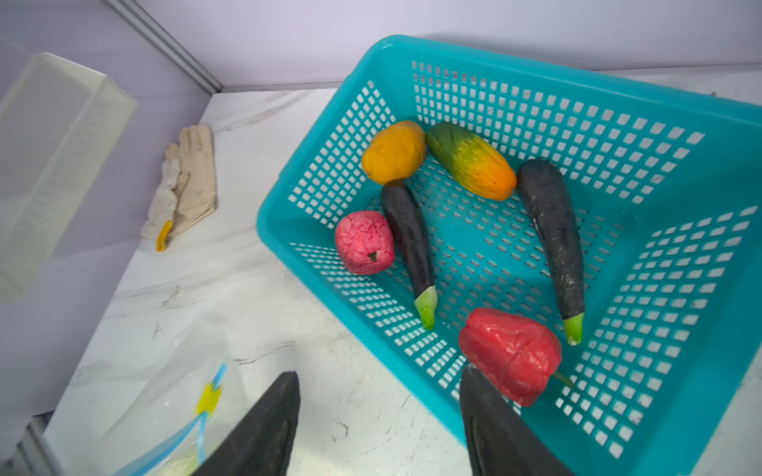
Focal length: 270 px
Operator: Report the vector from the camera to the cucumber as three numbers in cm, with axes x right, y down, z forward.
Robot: (9.8, -6.9, 28.2)
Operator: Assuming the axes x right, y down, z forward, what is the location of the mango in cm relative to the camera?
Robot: (2.0, -8.5, 31.1)
